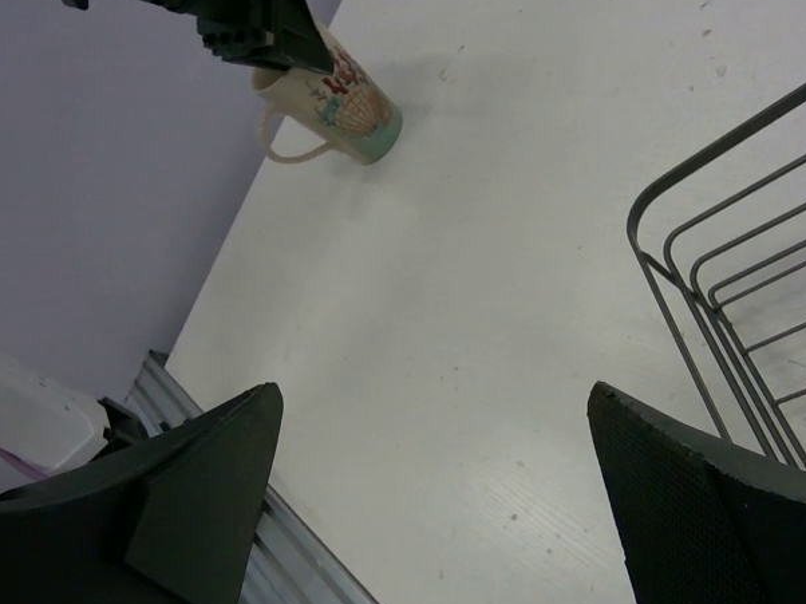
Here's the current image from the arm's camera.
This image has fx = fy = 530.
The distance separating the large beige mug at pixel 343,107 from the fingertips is 44.5 cm.
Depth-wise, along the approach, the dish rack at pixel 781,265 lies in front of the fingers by 13.6 cm.
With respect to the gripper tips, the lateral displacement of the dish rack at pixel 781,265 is 20.1 cm to the right.
